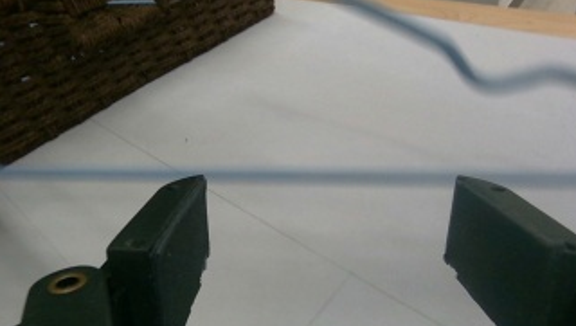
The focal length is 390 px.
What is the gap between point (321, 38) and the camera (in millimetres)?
413

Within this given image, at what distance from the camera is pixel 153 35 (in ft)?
1.260

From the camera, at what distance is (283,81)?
358 mm

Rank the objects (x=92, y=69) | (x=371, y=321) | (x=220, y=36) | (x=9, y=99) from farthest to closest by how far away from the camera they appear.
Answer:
1. (x=220, y=36)
2. (x=92, y=69)
3. (x=9, y=99)
4. (x=371, y=321)

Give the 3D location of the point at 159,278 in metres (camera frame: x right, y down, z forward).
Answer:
(-0.022, 0.020, 0.066)

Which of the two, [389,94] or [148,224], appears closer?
[148,224]

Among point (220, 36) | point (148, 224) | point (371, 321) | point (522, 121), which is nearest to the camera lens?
point (148, 224)

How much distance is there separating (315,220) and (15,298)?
17.9 centimetres

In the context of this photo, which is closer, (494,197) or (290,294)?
(494,197)

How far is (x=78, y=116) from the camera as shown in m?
0.351

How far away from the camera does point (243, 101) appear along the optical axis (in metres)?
0.344

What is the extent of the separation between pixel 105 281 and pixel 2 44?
0.312 m

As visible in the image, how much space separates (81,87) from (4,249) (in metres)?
0.156

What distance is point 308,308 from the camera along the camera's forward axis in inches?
7.47

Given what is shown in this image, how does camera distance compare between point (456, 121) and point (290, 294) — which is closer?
point (290, 294)

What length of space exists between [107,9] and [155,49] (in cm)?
5.5

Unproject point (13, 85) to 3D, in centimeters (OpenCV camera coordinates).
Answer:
(-21.6, -6.1, 31.2)

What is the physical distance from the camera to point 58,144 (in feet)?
1.098

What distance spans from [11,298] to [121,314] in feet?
0.691

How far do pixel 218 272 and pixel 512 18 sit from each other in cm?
41.2

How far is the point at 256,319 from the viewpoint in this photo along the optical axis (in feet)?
0.622

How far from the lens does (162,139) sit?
0.318 metres

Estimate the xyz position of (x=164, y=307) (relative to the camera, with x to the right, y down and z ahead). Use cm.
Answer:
(-2.2, 2.5, 6.7)
